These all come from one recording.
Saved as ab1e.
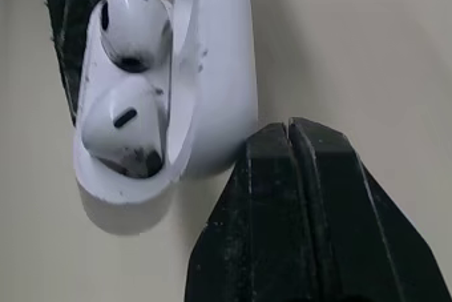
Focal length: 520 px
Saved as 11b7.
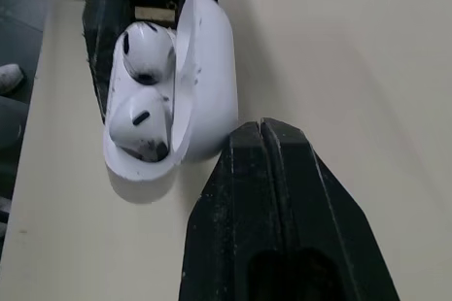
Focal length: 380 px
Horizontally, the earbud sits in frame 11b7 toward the left.
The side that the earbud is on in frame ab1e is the left.
